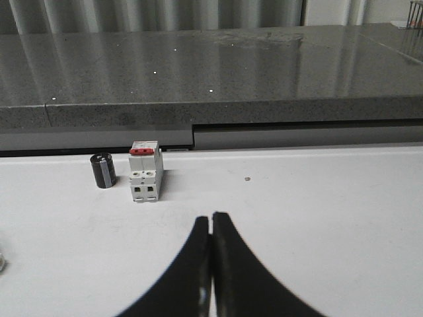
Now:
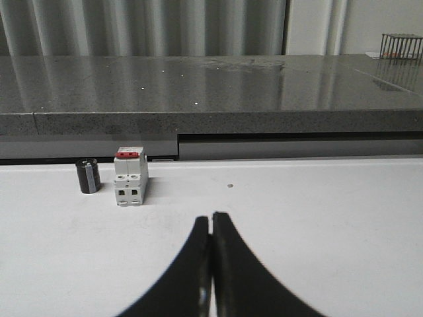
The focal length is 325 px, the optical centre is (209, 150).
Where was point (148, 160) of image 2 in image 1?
[163, 150]
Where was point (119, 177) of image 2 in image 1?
[135, 174]
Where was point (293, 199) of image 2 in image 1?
[312, 194]
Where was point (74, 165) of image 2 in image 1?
[89, 157]
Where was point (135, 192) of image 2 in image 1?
[151, 189]
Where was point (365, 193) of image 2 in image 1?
[389, 187]
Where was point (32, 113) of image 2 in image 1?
[44, 106]
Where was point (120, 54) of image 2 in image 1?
[130, 29]
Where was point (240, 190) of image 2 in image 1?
[258, 184]
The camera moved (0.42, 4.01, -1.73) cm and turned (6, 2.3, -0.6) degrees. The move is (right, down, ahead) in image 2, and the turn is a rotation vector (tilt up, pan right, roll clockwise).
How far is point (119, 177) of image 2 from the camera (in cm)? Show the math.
In image 1: (135, 174)
Lens distortion: small
With the camera's turn undone = (135, 174) rotated by (-6, -2.3, 0.6) degrees = (120, 208)
Parallax in y = 208 - 177 = 31 px
Pixels from centre = 208 - 150 = 58 px
Depth = (focal length * move down - pixels from centre * move ahead) / parallax = (325 * 4.01 - 58 * (-1.73)) / 31 = (1303.25 - (-100.34)) / 31 = 1403.59 / 31 = 45.3 cm
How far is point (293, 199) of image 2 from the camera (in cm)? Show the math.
In image 1: (312, 194)
Lens distortion: small
With the camera's turn undone = (312, 194) rotated by (-6, -2.3, 0.6) degrees = (299, 230)
Parallax in y = 230 - 199 = 31 px
Pixels from centre = 230 - 150 = 80 px
Depth = (focal length * move down - pixels from centre * move ahead) / parallax = (325 * 4.01 - 80 * (-1.73)) / 31 = (1303.25 - (-138.4)) / 31 = 1441.65 / 31 = 46.5 cm
